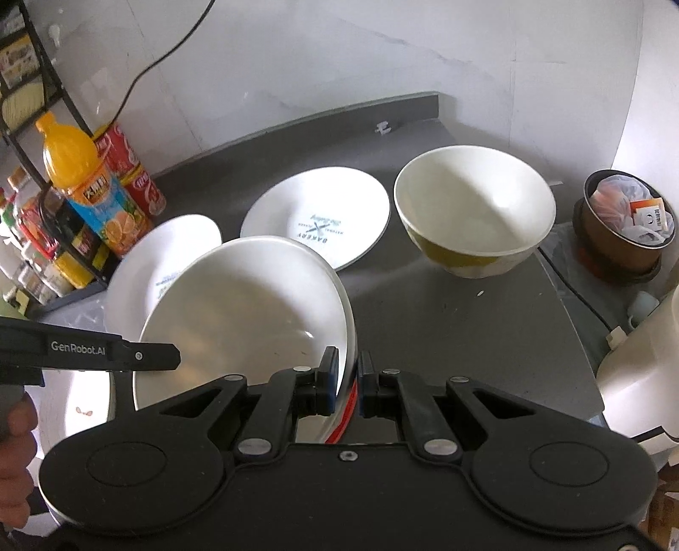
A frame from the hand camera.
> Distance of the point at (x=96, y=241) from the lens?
Around 15.8 inches.
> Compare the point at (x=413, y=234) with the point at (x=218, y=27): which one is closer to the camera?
The point at (x=413, y=234).
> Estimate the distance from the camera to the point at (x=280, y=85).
Around 17.1 inches.
